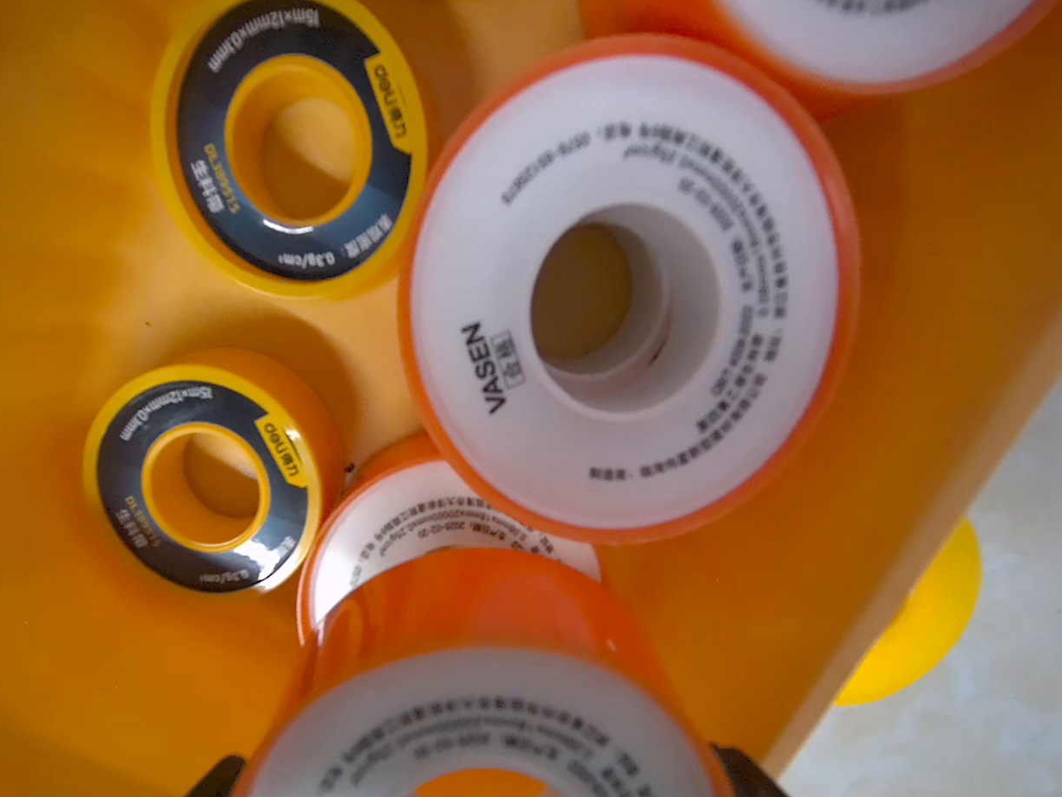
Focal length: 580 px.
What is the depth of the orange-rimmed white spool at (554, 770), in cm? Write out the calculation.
Physical size ≈ 6.5 cm
Endpoints: (246, 770), (722, 770)
Apparent size = 722 − 246 = 476 px
Distance = focal length × physical size ÷ apparent size = 580 × 6.5 ÷ 476 = 7.9 cm
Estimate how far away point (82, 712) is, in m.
0.118
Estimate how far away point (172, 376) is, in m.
0.127
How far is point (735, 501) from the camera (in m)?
0.100
